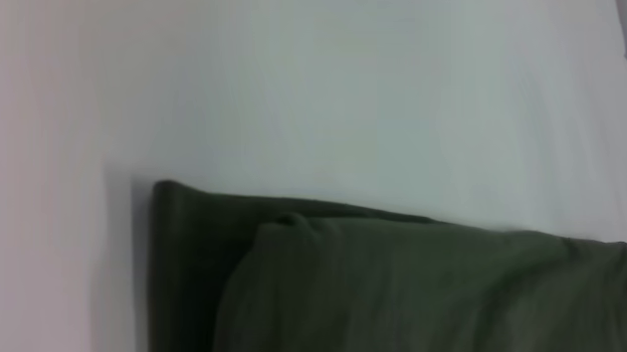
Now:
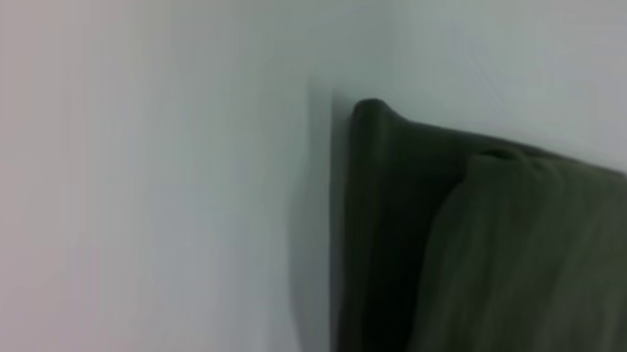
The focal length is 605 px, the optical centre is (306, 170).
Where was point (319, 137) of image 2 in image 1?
[121, 216]
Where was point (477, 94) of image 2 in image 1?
[281, 163]
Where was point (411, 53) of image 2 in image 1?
[214, 131]
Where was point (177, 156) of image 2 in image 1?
out of view
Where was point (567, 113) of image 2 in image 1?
[369, 173]
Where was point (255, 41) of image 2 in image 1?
[49, 132]
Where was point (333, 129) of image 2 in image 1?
[136, 207]
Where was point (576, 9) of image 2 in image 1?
[372, 82]
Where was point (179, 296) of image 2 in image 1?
out of view
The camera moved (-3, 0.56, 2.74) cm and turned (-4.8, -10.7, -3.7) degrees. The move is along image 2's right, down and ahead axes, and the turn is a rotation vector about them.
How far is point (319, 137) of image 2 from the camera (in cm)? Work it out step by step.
In image 1: (121, 216)
Lens distortion: small
Corrected for the turn = (121, 216) rotated by (4.8, 10.7, 3.7) degrees = (239, 156)
Disparity in x = 239 - 319 = -80 px
Pixels from centre = 239 - 306 = -67 px
Depth = (focal length * move right - pixels from centre * move ahead) / disparity = (605 * (-3) - (-67) * 2.74) / (-80) = (-1815 - (-183.58)) / (-80) = -1631.42 / (-80) = 20.4 cm
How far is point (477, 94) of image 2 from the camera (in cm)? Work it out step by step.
In image 1: (281, 163)
Lens distortion: small
Corrected for the turn = (281, 163) rotated by (4.8, 10.7, 3.7) degrees = (397, 114)
Disparity in x = 397 - 477 = -80 px
Pixels from centre = 397 - 306 = 91 px
Depth = (focal length * move right - pixels from centre * move ahead) / disparity = (605 * (-3) - 91 * 2.74) / (-80) = (-1815 - 249.34) / (-80) = -2064.34 / (-80) = 25.8 cm
